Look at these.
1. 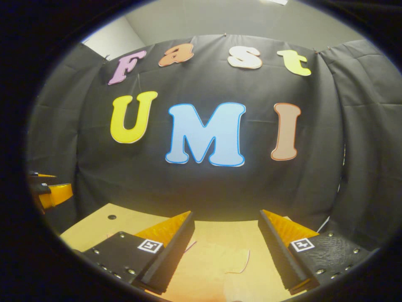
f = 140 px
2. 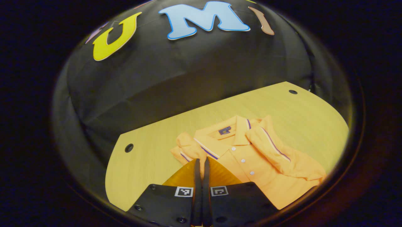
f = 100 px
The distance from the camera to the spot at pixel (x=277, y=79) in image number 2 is 0.488 m.
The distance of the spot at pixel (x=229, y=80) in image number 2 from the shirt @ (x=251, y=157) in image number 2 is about 0.399 m.
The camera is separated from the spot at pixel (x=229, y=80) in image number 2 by 0.452 m.
